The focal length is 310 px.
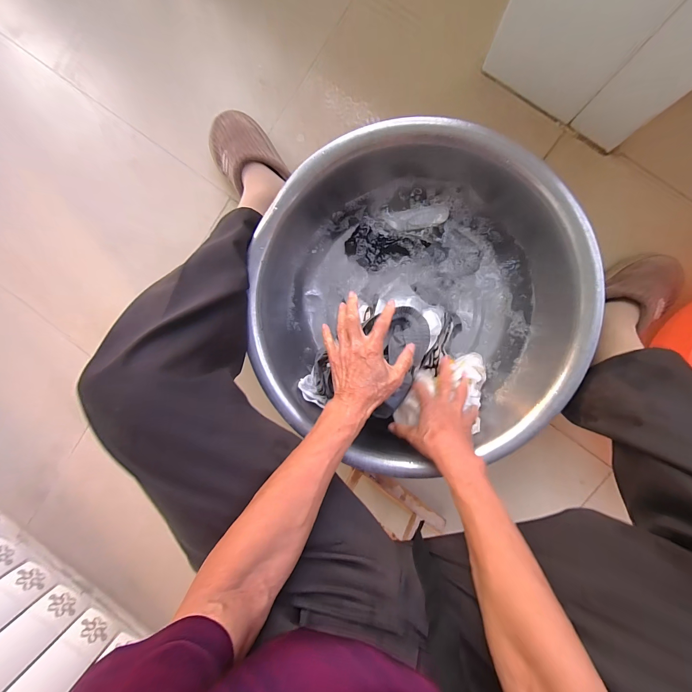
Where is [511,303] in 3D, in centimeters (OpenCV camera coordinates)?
(31.6, -8.2, 59.1)

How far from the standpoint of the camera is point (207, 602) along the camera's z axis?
0.289 meters

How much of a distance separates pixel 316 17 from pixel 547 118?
0.534m

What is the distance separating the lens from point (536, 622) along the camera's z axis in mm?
299

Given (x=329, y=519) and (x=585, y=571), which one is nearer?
(x=585, y=571)

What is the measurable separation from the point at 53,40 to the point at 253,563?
3.798 feet

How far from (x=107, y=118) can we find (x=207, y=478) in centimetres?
84.3

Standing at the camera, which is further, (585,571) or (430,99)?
(430,99)

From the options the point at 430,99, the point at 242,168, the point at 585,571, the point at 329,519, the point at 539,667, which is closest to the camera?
the point at 539,667

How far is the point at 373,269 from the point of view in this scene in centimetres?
59.8

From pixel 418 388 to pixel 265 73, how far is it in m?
0.791

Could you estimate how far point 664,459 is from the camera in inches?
14.35

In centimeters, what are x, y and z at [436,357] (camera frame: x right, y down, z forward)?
(17.2, 2.2, 58.7)

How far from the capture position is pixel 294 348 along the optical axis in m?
0.656

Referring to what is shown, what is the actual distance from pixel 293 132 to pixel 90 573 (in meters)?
1.269

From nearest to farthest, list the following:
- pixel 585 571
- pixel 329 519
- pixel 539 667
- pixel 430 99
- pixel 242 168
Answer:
pixel 539 667, pixel 585 571, pixel 329 519, pixel 242 168, pixel 430 99

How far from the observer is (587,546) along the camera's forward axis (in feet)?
1.161

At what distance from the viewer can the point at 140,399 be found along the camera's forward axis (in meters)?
0.348

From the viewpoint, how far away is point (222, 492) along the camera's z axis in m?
0.410

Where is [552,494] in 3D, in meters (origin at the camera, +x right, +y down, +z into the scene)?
(0.423, 0.303, 0.632)

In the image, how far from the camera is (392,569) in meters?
0.385

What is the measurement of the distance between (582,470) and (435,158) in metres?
0.695
